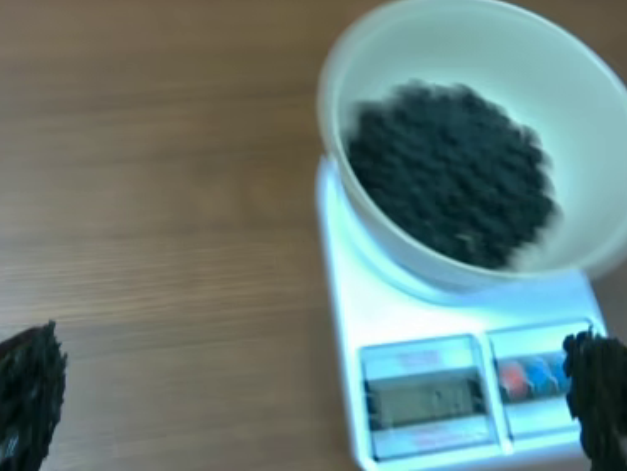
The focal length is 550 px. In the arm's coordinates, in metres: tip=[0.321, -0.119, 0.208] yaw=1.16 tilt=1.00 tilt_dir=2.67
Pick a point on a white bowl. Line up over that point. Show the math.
White bowl: pixel (437, 39)
Spot straight below the gripper: (281, 448)
Offset right in the image ≈ 0.078 m
Offset up in the image ≈ 0.214 m
Image right, in the arm's axes = (cos(yaw), sin(yaw)) = (cos(1.16), sin(1.16)) = (0.399, 0.917)
Image up, in the arm's axes = (-sin(yaw), cos(yaw)) = (-0.917, 0.399)
Move = offset right * image right + offset up * image up = 0.078 * (0.399, 0.917) + 0.214 * (-0.917, 0.399) = (-0.165, 0.157) m
Goal = tip + move = (0.321, -0.119) + (-0.165, 0.157) = (0.156, 0.038) m
Length of the move = sqrt((-0.165)^2 + 0.157^2) = 0.228 m
Lined up before the move (within 0.02 m)? 0.228 >= 0.02, so no
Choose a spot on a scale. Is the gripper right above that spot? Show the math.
Scale: pixel (456, 386)
Spot straight below the gripper: (281, 448)
Offset right in the image ≈ 0.089 m
Offset up in the image ≈ 0.030 m
Image right, in the arm's axes = (cos(yaw), sin(yaw)) = (cos(1.16), sin(1.16)) = (0.399, 0.917)
Image up, in the arm's axes = (-sin(yaw), cos(yaw)) = (-0.917, 0.399)
Move = offset right * image right + offset up * image up = 0.089 * (0.399, 0.917) + 0.030 * (-0.917, 0.399) = (0.008, 0.094) m
Goal = tip + move = (0.321, -0.119) + (0.008, 0.094) = (0.329, -0.025) m
Length of the move = sqrt(0.008^2 + 0.094^2) = 0.094 m
Lined up (within 0.02 m)? 0.094 >= 0.02, so no
